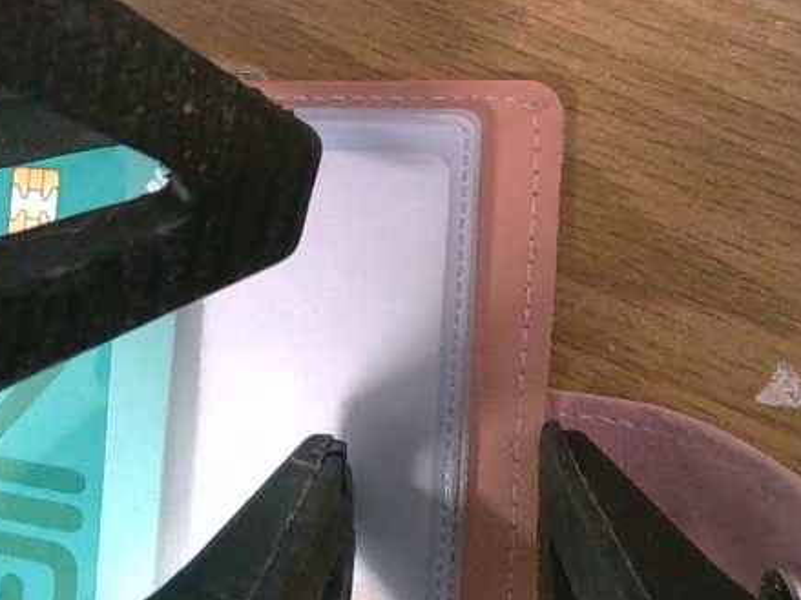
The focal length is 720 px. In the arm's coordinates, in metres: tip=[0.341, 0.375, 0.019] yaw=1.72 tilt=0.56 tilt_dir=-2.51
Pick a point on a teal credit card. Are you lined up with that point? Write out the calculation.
Teal credit card: at (8, 526)
Spot straight below the gripper: (446, 474)
Gap right in the image: about -0.069 m
Gap up in the image: about -0.012 m
Image right, in the arm's axes = (cos(yaw), sin(yaw)) = (cos(1.72), sin(1.72)) = (-0.149, 0.989)
Image up, in the arm's axes = (-sin(yaw), cos(yaw)) = (-0.989, -0.149)
Move = gap right * image right + gap up * image up = -0.069 * (-0.149, 0.989) + (-0.012) * (-0.989, -0.149) = (0.022, -0.066) m
Target = tip + move = (0.341, 0.375) + (0.022, -0.066) = (0.363, 0.309) m
Length of the move = sqrt(0.022^2 + (-0.066)^2) = 0.070 m
Lined up (within 0.02 m)? 0.070 >= 0.02, so no
